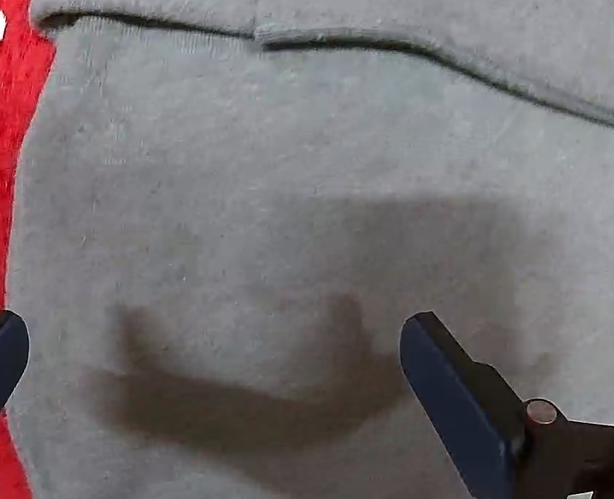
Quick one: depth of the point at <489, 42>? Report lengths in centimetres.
about 18.4 cm
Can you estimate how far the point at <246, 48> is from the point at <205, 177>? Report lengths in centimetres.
about 5.8 cm
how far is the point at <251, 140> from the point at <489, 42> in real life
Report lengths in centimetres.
about 12.1 cm
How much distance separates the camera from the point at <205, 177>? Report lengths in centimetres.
about 17.4 cm
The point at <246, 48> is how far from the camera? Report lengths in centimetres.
about 17.5 cm
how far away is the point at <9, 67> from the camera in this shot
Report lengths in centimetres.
about 17.0 cm
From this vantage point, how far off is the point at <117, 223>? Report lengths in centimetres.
about 16.9 cm
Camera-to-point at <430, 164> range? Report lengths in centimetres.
about 17.8 cm
